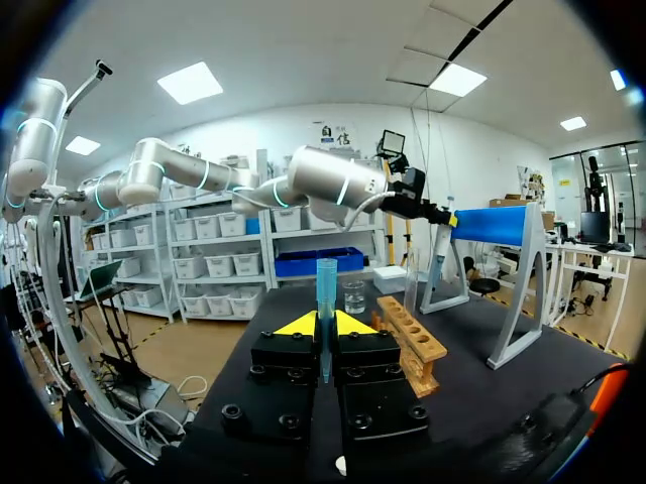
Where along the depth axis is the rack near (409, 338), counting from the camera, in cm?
27.2
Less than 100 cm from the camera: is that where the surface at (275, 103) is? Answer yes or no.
No
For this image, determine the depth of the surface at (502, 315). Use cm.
37.2
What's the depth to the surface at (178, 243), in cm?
191.8
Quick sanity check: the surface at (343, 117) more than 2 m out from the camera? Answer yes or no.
Yes
